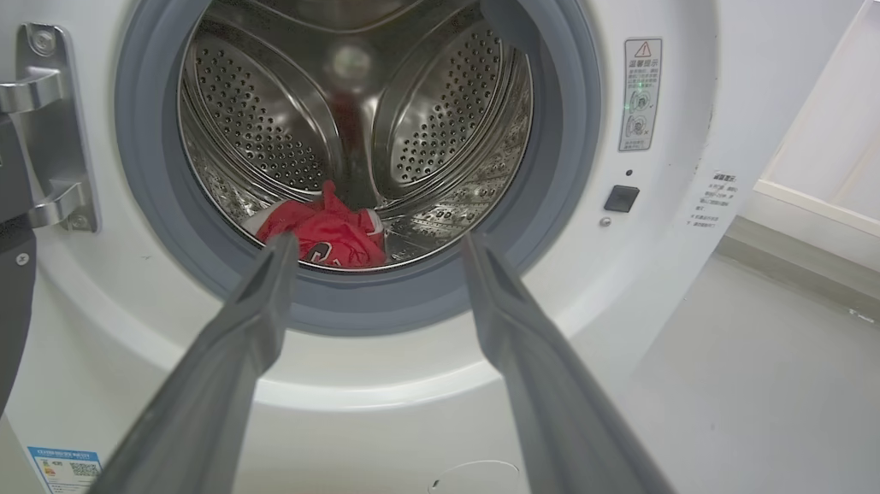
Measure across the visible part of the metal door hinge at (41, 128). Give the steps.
Actual span ≈ 12.4 cm
Opposite edges: (24, 24), (57, 223)
Span in pixels = √((57 − 24)² + (223 − 24)²) = 202 px
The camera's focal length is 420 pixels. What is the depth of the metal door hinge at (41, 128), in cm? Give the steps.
Distance = focal length × actual span ÷ span in pixels = 420 × 12.4 ÷ 202 = 25.8 cm
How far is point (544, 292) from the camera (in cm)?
39.3
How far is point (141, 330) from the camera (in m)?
0.366
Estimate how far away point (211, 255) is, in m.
0.343
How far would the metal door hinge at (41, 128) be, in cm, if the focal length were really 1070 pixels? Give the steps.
Distance = focal length × actual span ÷ span in pixels = 1070 × 12.4 ÷ 202 = 65.7 cm
